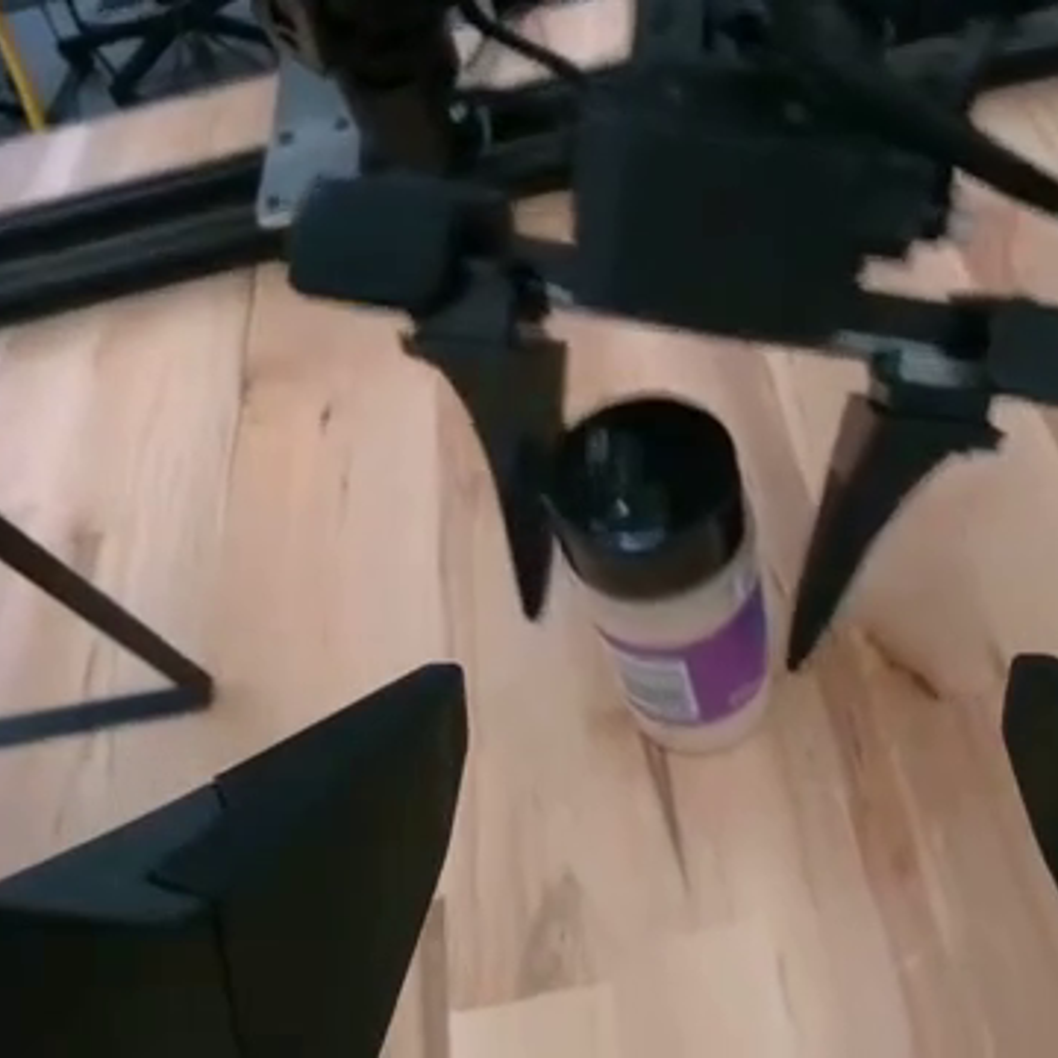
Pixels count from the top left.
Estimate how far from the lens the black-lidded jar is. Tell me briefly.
About 204mm from the camera.
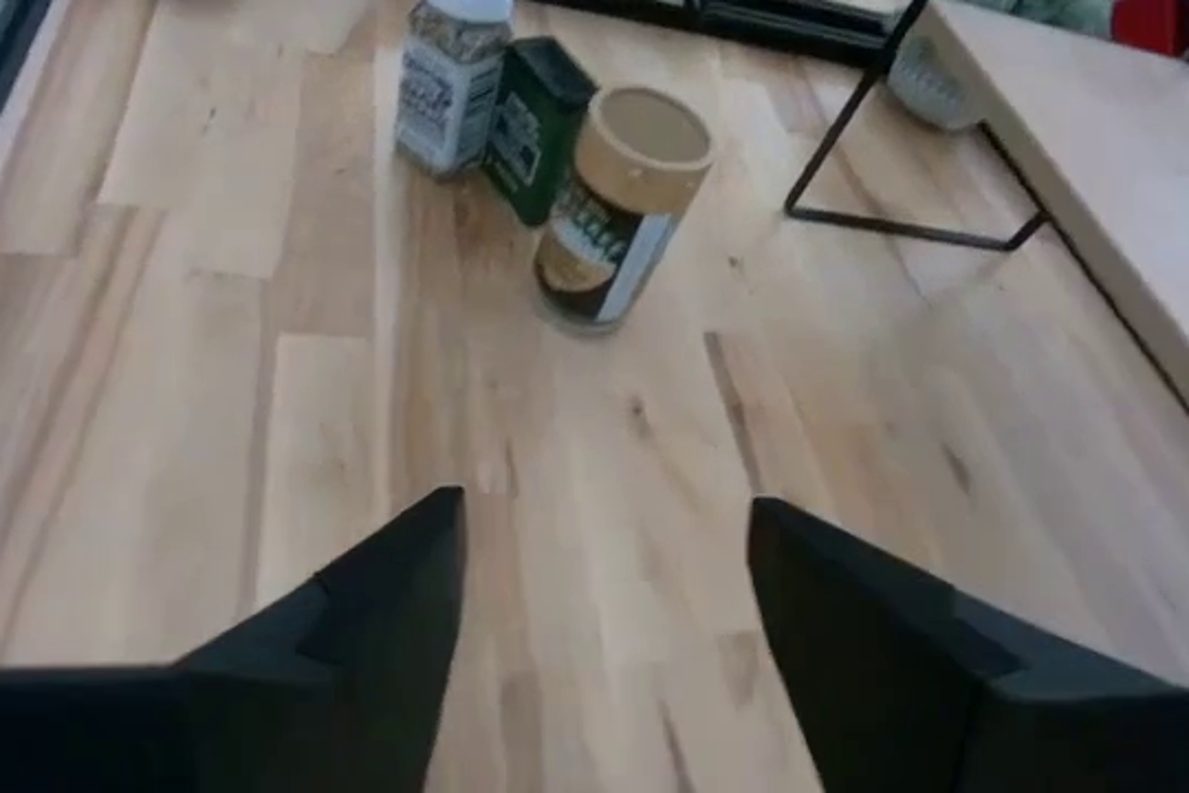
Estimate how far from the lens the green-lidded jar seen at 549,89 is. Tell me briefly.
About 351mm from the camera.
